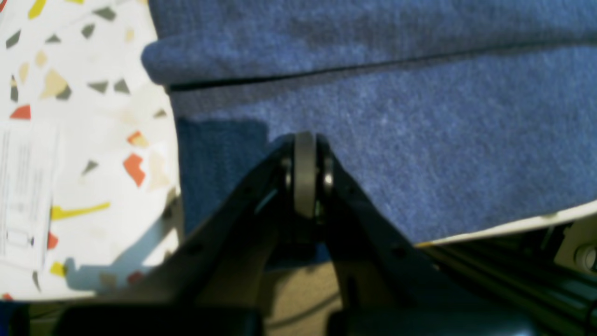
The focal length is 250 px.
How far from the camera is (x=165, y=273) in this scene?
0.185ft

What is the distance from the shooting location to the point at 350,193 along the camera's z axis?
0.285 ft

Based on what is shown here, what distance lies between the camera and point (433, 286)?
5.5 centimetres

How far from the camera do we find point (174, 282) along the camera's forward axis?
0.05 m

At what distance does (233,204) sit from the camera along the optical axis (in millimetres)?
80

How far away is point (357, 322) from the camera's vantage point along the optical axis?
41 millimetres

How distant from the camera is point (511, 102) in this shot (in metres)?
0.15

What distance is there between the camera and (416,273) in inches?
2.30

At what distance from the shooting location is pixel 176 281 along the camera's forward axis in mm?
54
